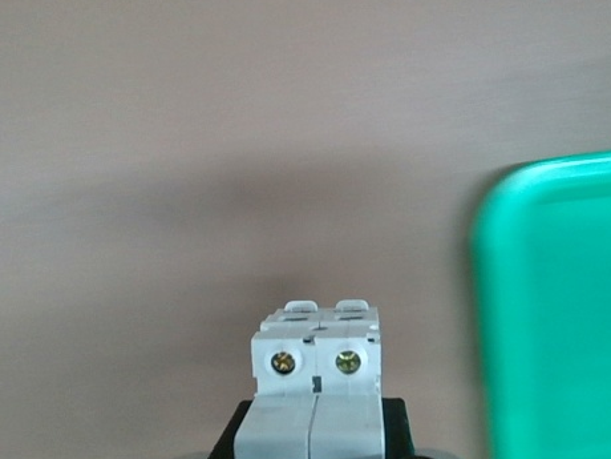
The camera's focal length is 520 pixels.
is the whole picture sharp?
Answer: no, it's a bit soft and blurry, especially toward the right side.
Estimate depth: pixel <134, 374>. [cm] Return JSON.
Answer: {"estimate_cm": 29.3}
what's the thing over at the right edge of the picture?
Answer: a green tray
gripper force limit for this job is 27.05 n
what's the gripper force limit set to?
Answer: the gripper force limit is 27.05 n.
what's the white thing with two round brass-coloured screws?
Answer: a white two-part electrical module, like a circuit breaker or fuse holder
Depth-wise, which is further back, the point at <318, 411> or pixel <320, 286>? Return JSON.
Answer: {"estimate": "pixel <320, 286>"}
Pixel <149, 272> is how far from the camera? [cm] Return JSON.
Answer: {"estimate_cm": 28.2}
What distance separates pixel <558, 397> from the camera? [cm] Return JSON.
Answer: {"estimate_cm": 25.9}
